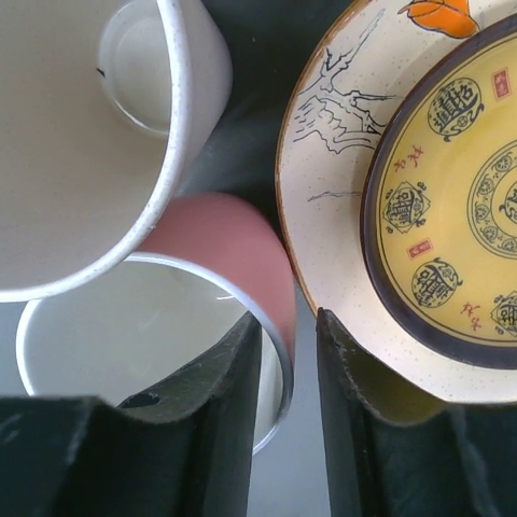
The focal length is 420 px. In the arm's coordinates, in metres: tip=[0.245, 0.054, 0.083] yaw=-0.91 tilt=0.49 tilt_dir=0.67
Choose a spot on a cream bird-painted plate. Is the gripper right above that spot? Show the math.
Cream bird-painted plate: pixel (383, 43)
Going straight down, the gripper lands at: (288, 319)
Gap right in the image ≈ 0.033 m
Gap up in the image ≈ 0.092 m
Image right, in the arm's axes = (cos(yaw), sin(yaw)) = (cos(-0.91), sin(-0.91)) = (0.614, -0.790)
Image up, in the arm's axes = (-sin(yaw), cos(yaw)) = (0.790, 0.614)
Move = gap right × image right + gap up × image up = 0.033 × (0.614, -0.790) + 0.092 × (0.790, 0.614) = (0.093, 0.030) m
Target = tip + move = (0.245, 0.054) + (0.093, 0.030) = (0.338, 0.084) m
Distance to move = √(0.093² + 0.030²) = 0.098 m
Lined up (within 0.02 m)? 0.098 ≥ 0.02, so no
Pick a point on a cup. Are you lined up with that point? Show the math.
Cup: pixel (89, 101)
Going straight down, the gripper lands at: (288, 319)
Gap right in the image ≈ -0.083 m
Gap up in the image ≈ 0.071 m
Image right, in the arm's axes = (cos(yaw), sin(yaw)) = (cos(-0.91), sin(-0.91)) = (0.614, -0.790)
Image up, in the arm's axes = (-sin(yaw), cos(yaw)) = (0.790, 0.614)
Move = gap right × image right + gap up × image up = -0.083 × (0.614, -0.790) + 0.071 × (0.790, 0.614) = (0.005, 0.109) m
Target = tip + move = (0.245, 0.054) + (0.005, 0.109) = (0.250, 0.163) m
Distance to move = √(0.005² + 0.109²) = 0.109 m
Lined up (within 0.02 m)? 0.109 ≥ 0.02, so no
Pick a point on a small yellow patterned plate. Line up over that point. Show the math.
Small yellow patterned plate: pixel (504, 205)
Going straight down, the gripper lands at: (288, 319)
Gap right in the image ≈ 0.092 m
Gap up in the image ≈ 0.031 m
Image right, in the arm's axes = (cos(yaw), sin(yaw)) = (cos(-0.91), sin(-0.91)) = (0.614, -0.790)
Image up, in the arm's axes = (-sin(yaw), cos(yaw)) = (0.790, 0.614)
Move = gap right × image right + gap up × image up = 0.092 × (0.614, -0.790) + 0.031 × (0.790, 0.614) = (0.081, -0.054) m
Target = tip + move = (0.245, 0.054) + (0.081, -0.054) = (0.326, 0.000) m
Distance to move = √(0.081² + (-0.054)²) = 0.097 m
Lined up before moving (within 0.02 m)? 0.097 ≥ 0.02, so no
